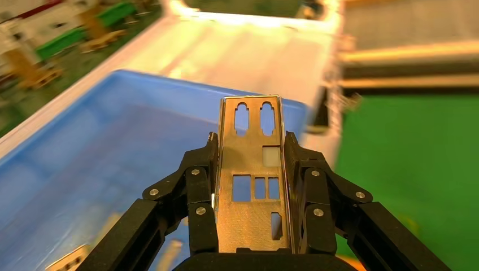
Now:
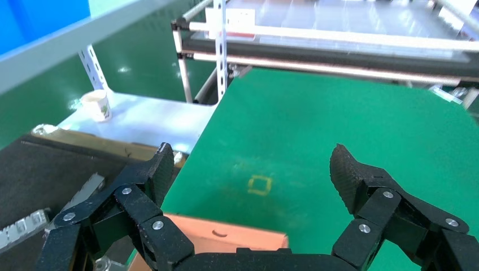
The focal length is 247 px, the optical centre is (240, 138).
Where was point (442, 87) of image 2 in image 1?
out of view
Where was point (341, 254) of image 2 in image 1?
on the gripper
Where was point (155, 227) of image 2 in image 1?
on the gripper
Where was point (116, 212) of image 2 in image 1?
on the gripper
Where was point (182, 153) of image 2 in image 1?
hidden
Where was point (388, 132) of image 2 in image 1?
out of view
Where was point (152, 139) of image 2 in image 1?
hidden
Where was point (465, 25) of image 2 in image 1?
out of view
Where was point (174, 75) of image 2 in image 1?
hidden
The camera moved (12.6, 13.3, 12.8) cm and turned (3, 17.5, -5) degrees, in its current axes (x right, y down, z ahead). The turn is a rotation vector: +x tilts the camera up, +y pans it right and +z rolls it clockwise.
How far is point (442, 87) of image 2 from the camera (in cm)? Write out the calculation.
Match in image 1: out of view, so can't triangulate
Depth by eye ~ 80.4 cm
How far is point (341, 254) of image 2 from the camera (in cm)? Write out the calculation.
Match in image 1: it moves with the camera, so can't triangulate
Depth by eye ~ 7.6 cm
